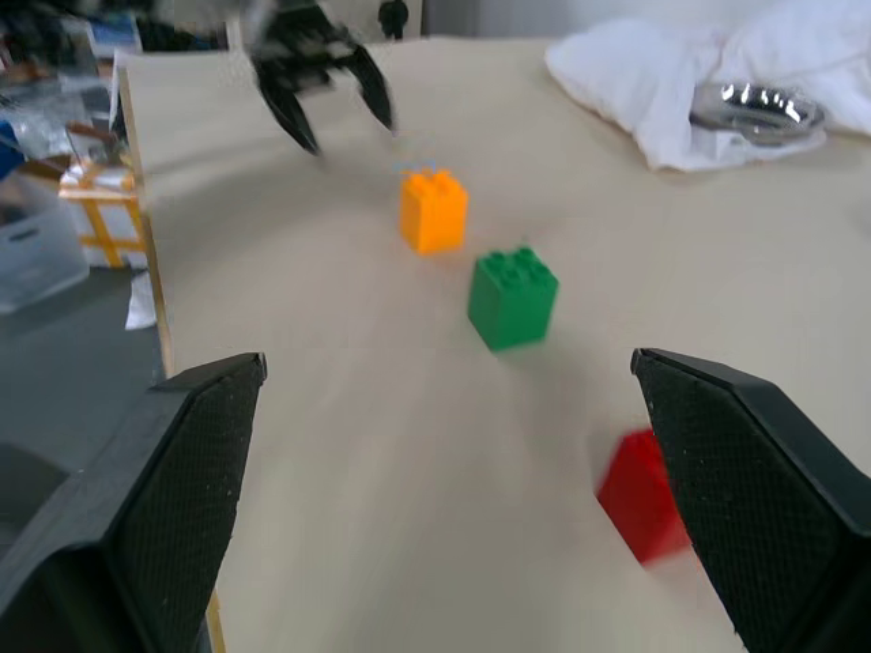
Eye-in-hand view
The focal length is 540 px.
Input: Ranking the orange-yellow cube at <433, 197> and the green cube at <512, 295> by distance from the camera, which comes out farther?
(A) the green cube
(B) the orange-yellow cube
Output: (B) the orange-yellow cube
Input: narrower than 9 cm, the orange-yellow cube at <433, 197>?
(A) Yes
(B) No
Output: (A) Yes
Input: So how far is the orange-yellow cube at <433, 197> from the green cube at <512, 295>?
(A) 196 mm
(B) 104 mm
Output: (B) 104 mm
